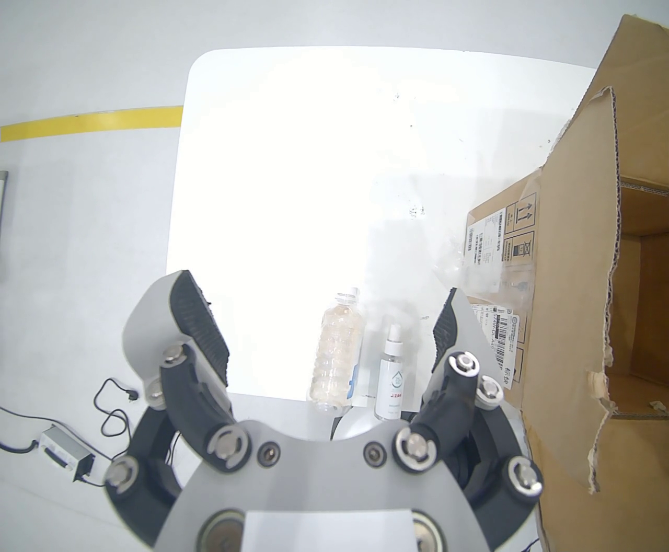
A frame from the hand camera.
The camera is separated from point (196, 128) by 0.425 m.
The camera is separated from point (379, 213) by 0.397 m.
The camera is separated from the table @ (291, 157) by 0.410 m.
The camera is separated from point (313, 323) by 0.402 m.
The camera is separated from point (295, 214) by 0.408 m.
